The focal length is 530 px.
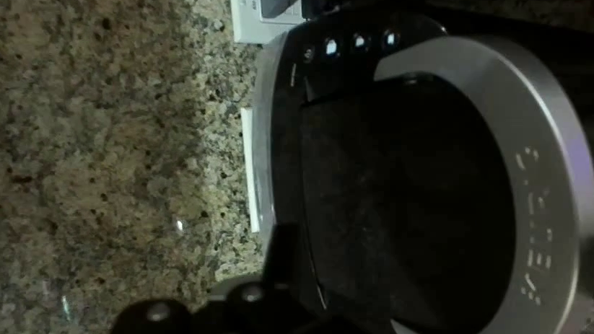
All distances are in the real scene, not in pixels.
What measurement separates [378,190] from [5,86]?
302mm

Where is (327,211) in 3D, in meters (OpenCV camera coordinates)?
(0.016, 0.023, 0.271)

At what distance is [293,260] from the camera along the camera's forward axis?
0.13 metres

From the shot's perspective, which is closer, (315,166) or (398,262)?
(398,262)

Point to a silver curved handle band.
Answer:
(549, 176)

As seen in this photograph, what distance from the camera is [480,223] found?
0.18 m

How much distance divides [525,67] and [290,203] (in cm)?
17.2

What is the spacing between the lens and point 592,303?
0.499 ft

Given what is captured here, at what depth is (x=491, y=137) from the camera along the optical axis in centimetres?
17.5

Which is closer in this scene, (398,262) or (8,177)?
(398,262)

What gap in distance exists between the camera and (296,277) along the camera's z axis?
13.4 centimetres

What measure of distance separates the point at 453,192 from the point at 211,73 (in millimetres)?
322

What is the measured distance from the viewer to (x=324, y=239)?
0.913ft

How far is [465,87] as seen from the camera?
0.608 feet

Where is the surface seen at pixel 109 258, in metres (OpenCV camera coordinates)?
(-0.147, 0.073, 0.432)

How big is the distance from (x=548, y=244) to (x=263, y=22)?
1.257 feet

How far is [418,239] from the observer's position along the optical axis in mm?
211

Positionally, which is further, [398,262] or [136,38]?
[136,38]
